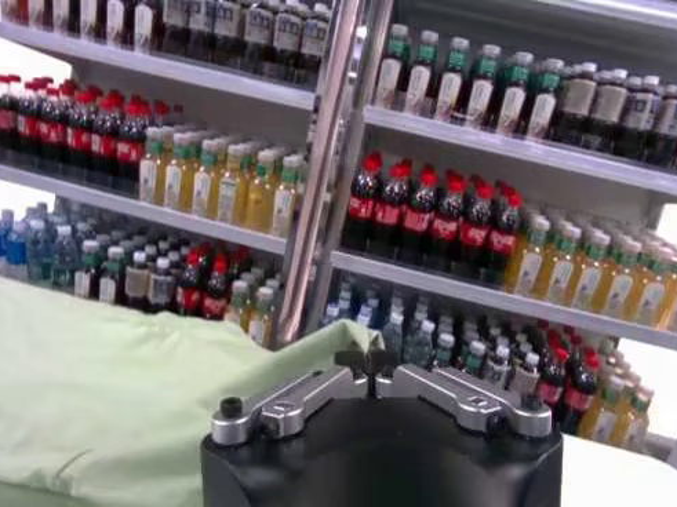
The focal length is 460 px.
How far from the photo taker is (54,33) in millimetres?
1153

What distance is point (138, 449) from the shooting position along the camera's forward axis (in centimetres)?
29.7

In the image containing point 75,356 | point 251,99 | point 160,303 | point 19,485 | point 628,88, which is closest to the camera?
point 19,485

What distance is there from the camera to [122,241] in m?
1.303

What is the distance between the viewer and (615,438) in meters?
1.109

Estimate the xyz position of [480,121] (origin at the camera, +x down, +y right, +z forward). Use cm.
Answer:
(-30.9, 33.4, 106.5)

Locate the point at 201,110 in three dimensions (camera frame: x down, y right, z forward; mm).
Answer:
(-443, -423, 1439)

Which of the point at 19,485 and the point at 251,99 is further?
the point at 251,99

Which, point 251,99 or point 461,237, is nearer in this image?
point 461,237

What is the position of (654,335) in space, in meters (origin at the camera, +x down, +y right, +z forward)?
(0.195, 0.751, 1.050)

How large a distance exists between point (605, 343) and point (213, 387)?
1.271m

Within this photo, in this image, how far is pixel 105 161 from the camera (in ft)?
3.941

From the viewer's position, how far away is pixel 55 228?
1274 millimetres

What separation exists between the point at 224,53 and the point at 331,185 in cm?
43.6

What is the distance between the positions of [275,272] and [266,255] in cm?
6.6

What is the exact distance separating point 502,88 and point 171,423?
1.023 m

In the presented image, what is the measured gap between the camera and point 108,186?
4.003ft

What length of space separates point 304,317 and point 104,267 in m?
0.571

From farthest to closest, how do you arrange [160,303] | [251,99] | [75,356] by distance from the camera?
[251,99] → [160,303] → [75,356]

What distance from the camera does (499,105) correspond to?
1068 millimetres

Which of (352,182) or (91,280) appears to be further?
(91,280)

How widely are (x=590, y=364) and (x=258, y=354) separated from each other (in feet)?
3.204

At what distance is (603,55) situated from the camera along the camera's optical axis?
1.245m
